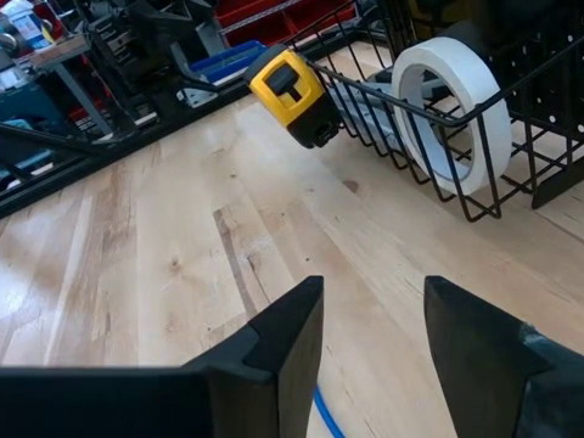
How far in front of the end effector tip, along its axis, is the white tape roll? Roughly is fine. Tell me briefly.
Looks like 125 millimetres.
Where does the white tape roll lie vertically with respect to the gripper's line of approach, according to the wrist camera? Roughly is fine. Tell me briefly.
Offset is 65 millimetres up.
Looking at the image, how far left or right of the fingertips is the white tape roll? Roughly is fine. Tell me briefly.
For the white tape roll: 42 millimetres to the right.
